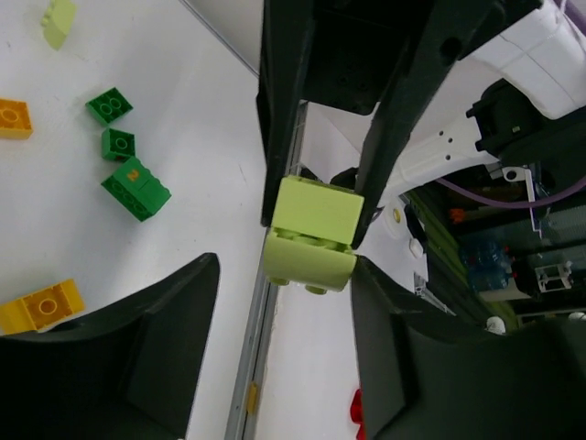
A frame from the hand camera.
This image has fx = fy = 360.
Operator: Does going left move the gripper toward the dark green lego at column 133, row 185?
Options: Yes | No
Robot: Yes
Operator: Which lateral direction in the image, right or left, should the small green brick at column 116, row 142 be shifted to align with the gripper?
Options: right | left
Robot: right
